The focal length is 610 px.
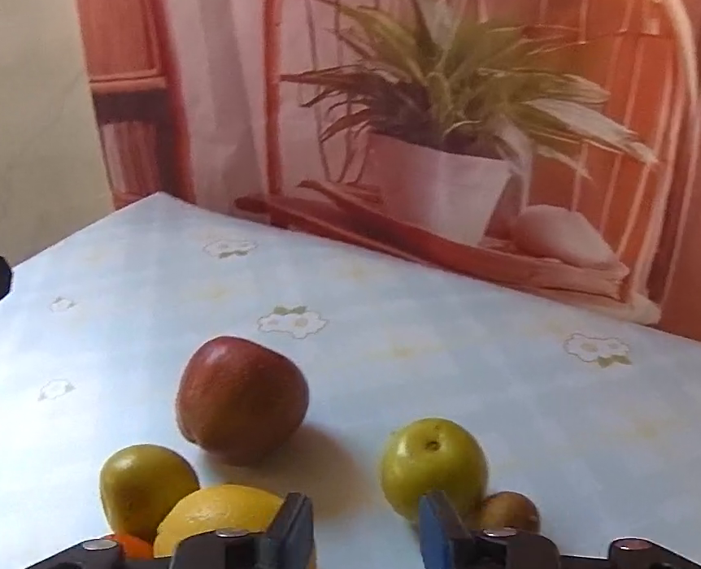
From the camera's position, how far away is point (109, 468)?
239 mm

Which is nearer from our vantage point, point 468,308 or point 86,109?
point 468,308

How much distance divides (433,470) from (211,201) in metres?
0.549

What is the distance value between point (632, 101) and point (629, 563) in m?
0.413

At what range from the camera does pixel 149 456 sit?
0.242 meters

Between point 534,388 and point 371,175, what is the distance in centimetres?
31.1

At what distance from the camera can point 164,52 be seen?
650 mm

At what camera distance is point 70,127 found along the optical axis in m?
0.950

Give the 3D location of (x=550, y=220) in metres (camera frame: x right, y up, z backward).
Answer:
(0.166, 0.056, -0.488)

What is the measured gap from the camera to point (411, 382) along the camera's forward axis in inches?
13.59

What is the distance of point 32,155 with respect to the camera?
3.106ft

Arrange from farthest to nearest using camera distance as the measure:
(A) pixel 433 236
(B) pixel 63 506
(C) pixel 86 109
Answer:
(C) pixel 86 109, (A) pixel 433 236, (B) pixel 63 506

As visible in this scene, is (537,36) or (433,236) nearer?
(537,36)

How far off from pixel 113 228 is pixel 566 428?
46.5cm

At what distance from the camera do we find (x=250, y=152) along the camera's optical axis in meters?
0.662

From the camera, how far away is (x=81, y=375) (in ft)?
1.206

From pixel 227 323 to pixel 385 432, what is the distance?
0.151 metres

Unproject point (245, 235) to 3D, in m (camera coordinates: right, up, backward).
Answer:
(-0.093, 0.044, -0.534)

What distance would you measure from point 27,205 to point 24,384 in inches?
29.48

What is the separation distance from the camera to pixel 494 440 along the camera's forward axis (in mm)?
300

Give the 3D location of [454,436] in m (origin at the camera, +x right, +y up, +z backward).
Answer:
(0.043, -0.063, -0.247)

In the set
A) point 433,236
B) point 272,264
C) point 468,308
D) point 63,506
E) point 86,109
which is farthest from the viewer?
point 86,109
